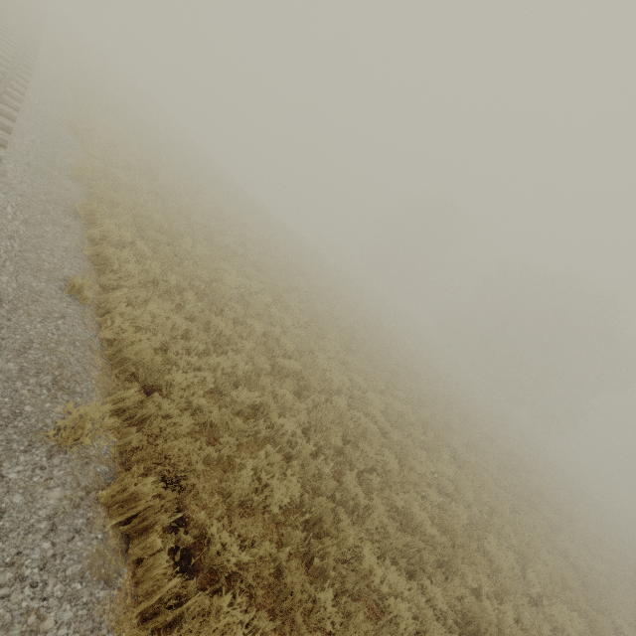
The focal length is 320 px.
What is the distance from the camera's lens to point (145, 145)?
59.7 feet

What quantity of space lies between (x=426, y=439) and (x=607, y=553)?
1404 centimetres

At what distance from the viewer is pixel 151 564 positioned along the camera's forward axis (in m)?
3.33

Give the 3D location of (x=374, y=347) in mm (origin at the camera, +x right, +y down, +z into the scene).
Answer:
(3128, 1633, 17719)

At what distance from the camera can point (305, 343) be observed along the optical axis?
10875mm

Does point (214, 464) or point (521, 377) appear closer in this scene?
point (214, 464)

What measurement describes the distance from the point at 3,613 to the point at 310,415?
5800mm

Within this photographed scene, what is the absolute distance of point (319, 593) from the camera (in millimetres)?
4199

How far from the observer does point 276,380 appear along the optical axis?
786cm

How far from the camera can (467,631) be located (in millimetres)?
5801

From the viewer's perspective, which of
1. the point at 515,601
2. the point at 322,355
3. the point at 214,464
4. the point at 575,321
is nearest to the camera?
the point at 214,464

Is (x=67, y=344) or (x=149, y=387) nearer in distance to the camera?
(x=67, y=344)

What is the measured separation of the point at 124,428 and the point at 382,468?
6.21 m

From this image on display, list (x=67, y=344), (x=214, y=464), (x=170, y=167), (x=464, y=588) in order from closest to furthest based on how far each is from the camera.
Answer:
(x=67, y=344) → (x=214, y=464) → (x=464, y=588) → (x=170, y=167)

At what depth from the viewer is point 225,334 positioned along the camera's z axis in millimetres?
8188

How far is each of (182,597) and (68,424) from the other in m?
2.21

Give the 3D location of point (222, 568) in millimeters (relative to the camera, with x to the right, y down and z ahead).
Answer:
(-1174, 3073, 3895)

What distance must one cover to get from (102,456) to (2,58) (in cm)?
1644

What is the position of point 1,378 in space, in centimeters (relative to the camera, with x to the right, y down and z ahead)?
(-349, 66, 350)

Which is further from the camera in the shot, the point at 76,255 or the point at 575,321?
the point at 575,321

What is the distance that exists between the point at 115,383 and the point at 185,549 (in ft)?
8.40

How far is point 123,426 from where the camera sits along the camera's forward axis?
4.32 m
